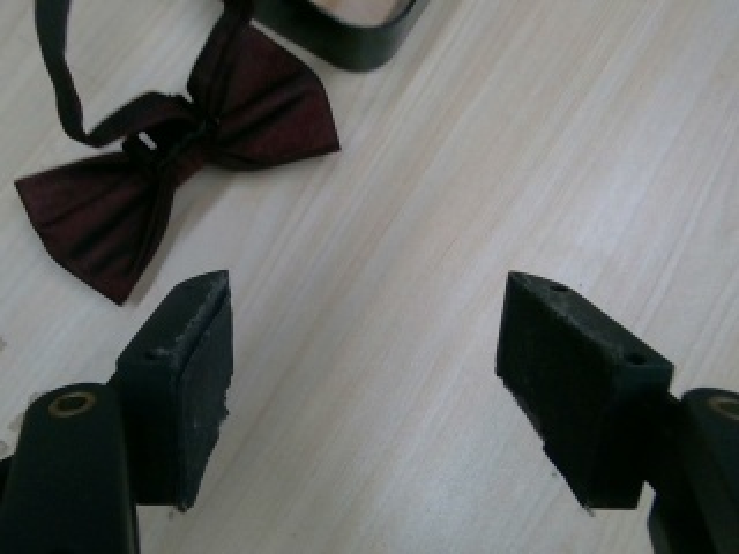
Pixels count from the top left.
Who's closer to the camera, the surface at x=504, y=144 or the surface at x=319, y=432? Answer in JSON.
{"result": "surface at x=319, y=432"}
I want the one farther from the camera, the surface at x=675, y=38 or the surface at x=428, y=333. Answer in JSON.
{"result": "surface at x=675, y=38"}
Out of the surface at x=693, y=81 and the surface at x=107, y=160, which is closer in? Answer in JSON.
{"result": "surface at x=107, y=160"}
